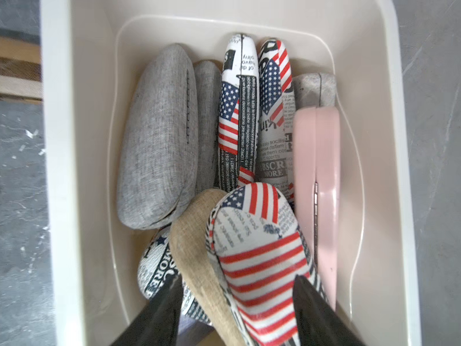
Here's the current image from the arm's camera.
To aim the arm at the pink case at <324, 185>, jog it 55 millimetres to the right and 23 millimetres up.
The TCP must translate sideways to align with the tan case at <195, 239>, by 29 millimetres to the left.
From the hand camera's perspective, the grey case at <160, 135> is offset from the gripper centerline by 54 millimetres up.
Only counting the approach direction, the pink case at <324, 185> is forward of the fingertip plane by 49 millimetres.
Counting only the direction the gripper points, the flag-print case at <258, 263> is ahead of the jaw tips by 11 millimetres.
